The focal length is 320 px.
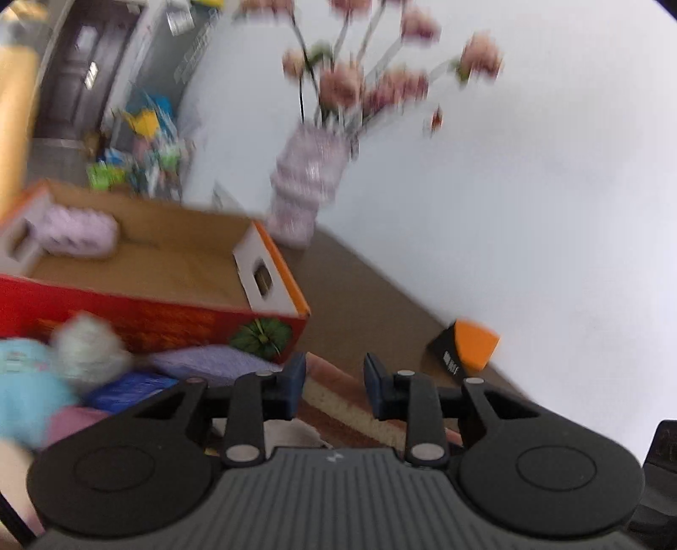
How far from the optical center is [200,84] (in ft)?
6.210

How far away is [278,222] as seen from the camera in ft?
1.974

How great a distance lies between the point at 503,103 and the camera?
490mm

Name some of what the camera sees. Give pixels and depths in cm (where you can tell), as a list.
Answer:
- blue plush (25, 389)
- grey-white pompom (89, 347): 15.6 cm
- purple cloth (207, 360): 19.6 cm
- sponge (339, 394)
- orange-and-black wedge (466, 347): 46.6 cm
- lilac plush (80, 232): 27.6 cm

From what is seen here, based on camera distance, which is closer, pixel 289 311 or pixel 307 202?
pixel 289 311

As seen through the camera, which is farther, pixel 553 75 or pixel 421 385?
pixel 553 75

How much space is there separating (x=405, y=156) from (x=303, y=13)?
102.4 cm

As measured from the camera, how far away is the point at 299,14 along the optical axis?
1039 millimetres

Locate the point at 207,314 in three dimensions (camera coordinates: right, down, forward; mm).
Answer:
(-101, 24, 233)

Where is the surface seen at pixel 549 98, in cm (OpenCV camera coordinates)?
(40.3, -35.1, 41.9)

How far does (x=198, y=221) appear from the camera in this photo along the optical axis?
0.404 meters

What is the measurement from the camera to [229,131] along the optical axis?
4.575 feet

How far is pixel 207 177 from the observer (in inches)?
60.37

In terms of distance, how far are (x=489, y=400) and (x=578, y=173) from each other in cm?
53.8

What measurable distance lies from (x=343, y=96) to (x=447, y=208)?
32.5cm

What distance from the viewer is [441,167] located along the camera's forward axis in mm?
604

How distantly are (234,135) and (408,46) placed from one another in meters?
0.993

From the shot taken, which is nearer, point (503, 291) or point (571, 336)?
point (571, 336)
